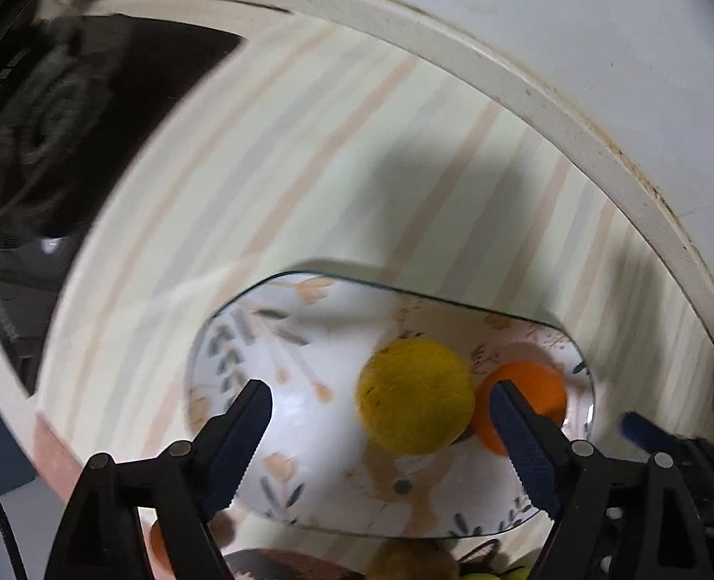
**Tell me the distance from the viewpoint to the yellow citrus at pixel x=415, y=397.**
0.136 metres.

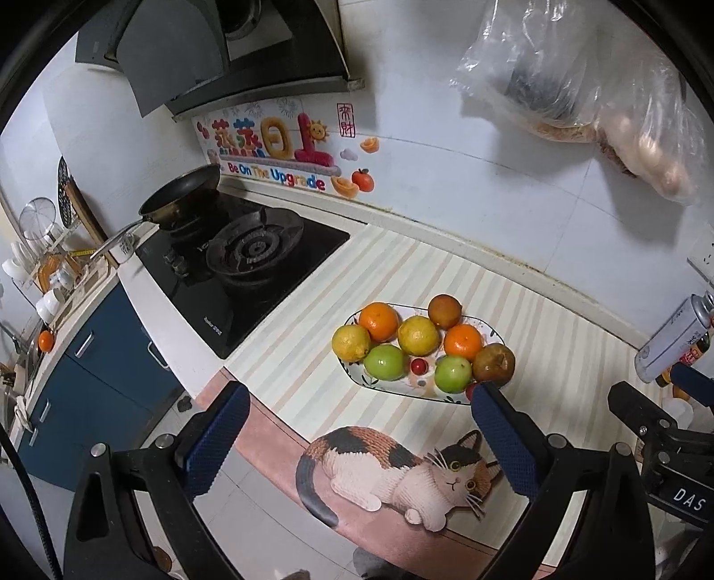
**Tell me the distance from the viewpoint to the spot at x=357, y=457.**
0.349 metres.

